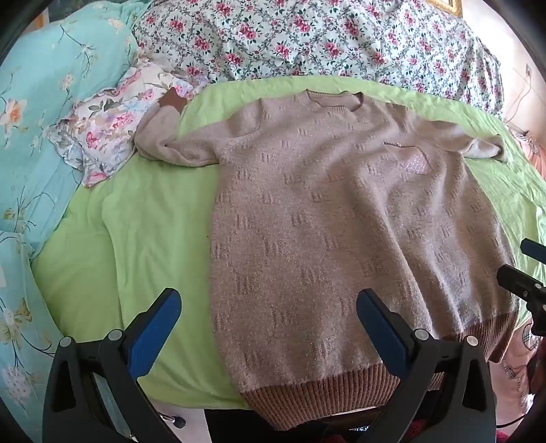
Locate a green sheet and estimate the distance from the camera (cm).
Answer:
(137, 232), 28.1 cm

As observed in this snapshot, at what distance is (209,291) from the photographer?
8.66 inches

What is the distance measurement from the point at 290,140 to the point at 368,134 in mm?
162

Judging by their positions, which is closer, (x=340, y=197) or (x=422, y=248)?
(x=422, y=248)

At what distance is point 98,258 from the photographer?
25.1cm

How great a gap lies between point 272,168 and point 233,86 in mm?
391

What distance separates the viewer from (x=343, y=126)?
0.371 meters

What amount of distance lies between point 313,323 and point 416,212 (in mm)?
214

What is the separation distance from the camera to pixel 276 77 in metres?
0.511

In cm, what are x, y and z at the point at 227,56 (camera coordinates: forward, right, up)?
(44.7, -12.0, 50.0)

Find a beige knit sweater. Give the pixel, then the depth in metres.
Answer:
(328, 218), 0.259 metres

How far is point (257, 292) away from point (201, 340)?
81 mm

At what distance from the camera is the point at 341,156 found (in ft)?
1.073

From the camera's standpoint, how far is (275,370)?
16.7 centimetres

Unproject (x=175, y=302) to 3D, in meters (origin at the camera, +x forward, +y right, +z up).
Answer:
(0.096, -0.047, -0.037)

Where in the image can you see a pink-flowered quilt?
[324, 37]

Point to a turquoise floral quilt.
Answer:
(44, 85)

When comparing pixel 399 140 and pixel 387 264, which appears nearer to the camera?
pixel 387 264

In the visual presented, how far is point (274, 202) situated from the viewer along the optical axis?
28.3cm

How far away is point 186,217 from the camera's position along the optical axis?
0.949 feet

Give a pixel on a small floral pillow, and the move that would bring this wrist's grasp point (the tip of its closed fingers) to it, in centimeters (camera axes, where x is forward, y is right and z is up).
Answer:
(109, 123), offset (22.7, -38.9, 29.6)

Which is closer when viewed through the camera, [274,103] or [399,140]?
[399,140]
